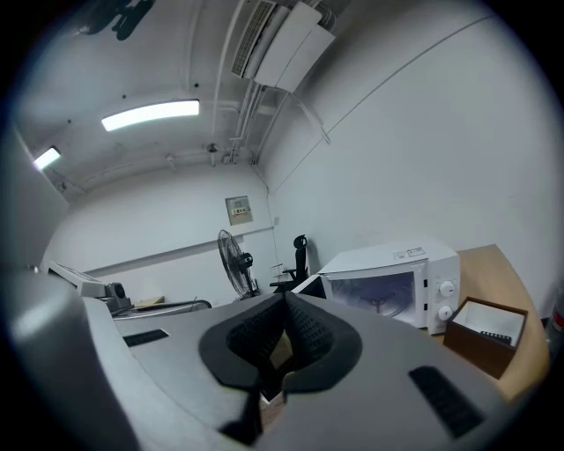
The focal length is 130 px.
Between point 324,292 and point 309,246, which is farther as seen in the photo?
point 309,246

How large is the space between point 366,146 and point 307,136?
908mm

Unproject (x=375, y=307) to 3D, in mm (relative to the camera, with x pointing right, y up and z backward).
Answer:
(372, -333, -440)

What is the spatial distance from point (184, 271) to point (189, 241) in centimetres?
59.7

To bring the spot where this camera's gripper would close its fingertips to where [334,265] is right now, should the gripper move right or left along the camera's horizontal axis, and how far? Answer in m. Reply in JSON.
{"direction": "right", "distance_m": 0.209}

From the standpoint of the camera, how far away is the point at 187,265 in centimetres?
221.3

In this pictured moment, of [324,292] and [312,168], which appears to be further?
[312,168]

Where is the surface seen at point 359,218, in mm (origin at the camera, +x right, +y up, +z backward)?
(763, 90, -1283)

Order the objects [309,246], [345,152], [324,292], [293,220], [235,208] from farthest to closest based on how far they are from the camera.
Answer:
1. [235,208]
2. [293,220]
3. [309,246]
4. [345,152]
5. [324,292]

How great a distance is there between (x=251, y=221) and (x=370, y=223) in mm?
2261

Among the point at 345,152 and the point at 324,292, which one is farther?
the point at 345,152

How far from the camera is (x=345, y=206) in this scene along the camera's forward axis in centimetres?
140.9

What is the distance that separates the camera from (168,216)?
2.15m

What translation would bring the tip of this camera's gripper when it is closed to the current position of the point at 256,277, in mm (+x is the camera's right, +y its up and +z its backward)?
(-585, -1026, -2593)

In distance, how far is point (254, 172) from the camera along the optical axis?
9.964ft

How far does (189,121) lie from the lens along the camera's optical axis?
1587 mm

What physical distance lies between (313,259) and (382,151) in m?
1.70

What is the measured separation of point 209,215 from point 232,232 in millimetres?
589

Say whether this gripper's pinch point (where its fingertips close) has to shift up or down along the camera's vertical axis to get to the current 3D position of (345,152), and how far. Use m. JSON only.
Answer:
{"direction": "up", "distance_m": 0.827}

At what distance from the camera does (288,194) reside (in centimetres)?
233.1

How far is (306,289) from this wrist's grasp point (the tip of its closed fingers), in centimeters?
33.7

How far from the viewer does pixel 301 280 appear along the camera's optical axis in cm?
177.1

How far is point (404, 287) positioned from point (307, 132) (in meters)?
1.97

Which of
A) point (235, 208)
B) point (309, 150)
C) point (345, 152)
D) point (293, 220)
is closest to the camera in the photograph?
point (345, 152)

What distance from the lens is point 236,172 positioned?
286.5 cm

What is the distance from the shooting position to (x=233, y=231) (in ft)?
8.68

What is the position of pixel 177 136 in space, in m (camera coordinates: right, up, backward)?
(-1.879, 1.588, -1.710)
